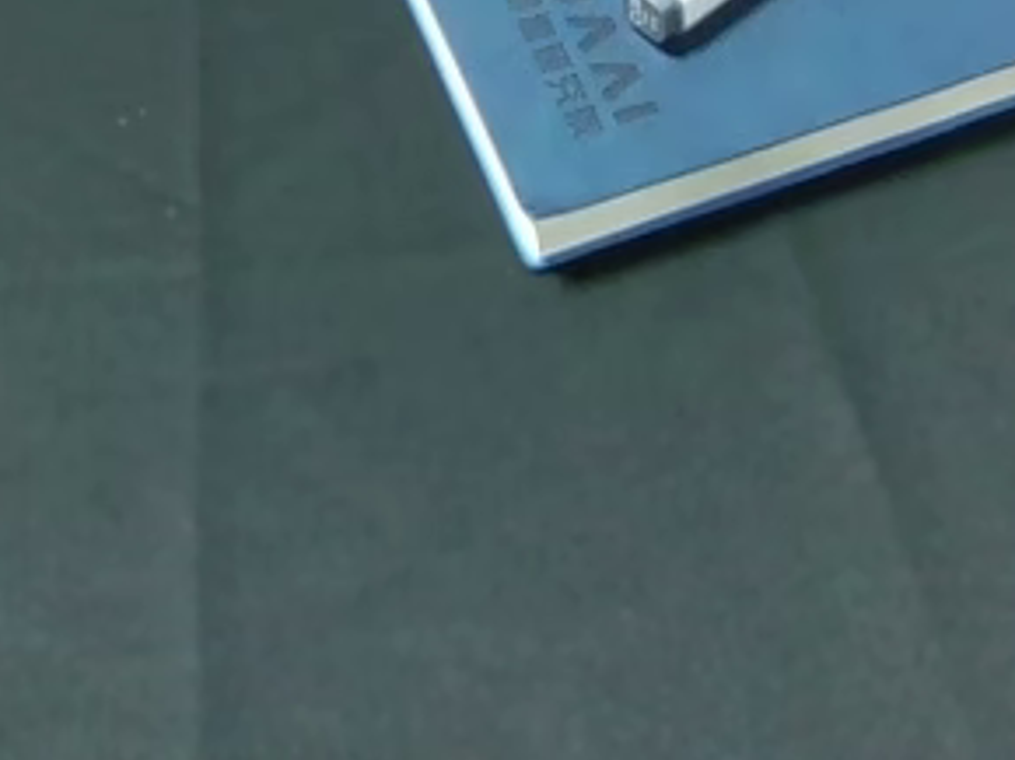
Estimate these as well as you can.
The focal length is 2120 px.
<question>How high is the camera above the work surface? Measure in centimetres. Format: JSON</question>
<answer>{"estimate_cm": 33.3}</answer>
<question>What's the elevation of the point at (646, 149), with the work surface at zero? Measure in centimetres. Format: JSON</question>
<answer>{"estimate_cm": 1.9}</answer>
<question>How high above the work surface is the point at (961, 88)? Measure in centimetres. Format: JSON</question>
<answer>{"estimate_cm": 1.7}</answer>
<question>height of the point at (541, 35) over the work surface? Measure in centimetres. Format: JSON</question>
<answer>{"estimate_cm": 2.0}</answer>
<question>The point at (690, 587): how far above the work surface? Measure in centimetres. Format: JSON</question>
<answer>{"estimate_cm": 0.0}</answer>
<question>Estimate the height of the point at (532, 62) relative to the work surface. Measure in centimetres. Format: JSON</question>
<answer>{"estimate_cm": 2.0}</answer>
